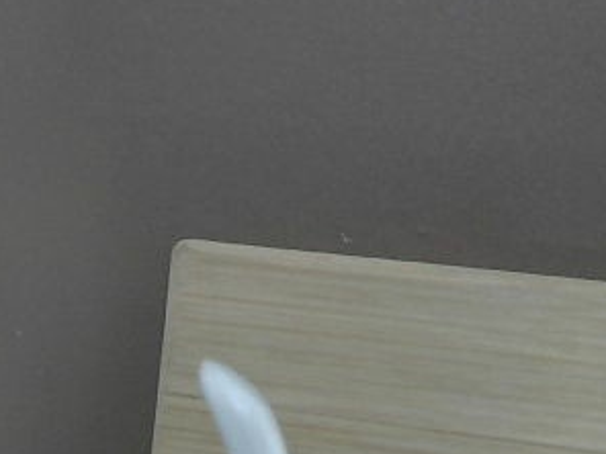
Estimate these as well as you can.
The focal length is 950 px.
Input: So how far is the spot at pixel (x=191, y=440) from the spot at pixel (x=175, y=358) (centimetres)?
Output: My estimate is 2.2 cm.
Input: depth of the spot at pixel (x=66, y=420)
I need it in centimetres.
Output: The depth is 27.6 cm.
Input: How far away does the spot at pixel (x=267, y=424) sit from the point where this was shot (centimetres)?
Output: It's roughly 21.1 cm from the lens.
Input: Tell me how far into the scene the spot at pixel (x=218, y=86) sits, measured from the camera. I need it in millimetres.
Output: Approximately 273 mm.
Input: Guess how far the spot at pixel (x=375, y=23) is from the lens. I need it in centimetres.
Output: Maybe 27.0 cm.
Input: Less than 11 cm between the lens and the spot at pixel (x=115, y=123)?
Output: No.
